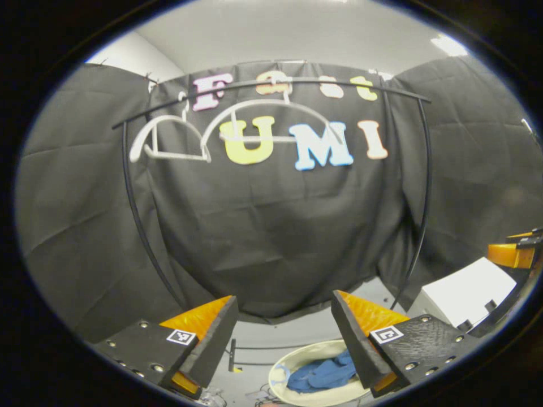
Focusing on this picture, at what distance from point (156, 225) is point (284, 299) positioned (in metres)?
0.92

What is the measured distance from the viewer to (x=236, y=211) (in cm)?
96.5

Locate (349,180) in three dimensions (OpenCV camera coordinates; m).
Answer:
(0.455, -0.159, 0.983)

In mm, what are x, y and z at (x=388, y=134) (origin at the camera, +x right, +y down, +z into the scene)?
(812, -560, 990)

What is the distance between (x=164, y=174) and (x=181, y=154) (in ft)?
0.54

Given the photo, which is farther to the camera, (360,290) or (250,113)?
(360,290)

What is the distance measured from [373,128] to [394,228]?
2.680 feet

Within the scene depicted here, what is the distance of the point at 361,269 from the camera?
1120 millimetres

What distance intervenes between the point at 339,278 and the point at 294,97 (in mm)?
1390

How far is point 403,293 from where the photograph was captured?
0.94 metres

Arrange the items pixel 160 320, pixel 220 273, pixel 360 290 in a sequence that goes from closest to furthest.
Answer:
pixel 160 320
pixel 220 273
pixel 360 290

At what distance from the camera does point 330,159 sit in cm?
97.1

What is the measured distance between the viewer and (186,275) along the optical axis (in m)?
0.94

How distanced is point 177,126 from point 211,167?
40.3cm

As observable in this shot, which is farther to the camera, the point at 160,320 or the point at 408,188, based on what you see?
the point at 408,188

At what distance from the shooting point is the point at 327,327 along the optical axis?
0.83 m

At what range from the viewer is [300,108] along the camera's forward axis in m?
0.96

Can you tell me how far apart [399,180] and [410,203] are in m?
0.21

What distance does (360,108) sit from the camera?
3.162 ft

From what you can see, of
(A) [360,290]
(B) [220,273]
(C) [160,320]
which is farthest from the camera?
(A) [360,290]

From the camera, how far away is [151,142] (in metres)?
0.87

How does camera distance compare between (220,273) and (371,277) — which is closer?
(220,273)

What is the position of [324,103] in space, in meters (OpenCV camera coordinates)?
(0.325, -0.735, 0.955)
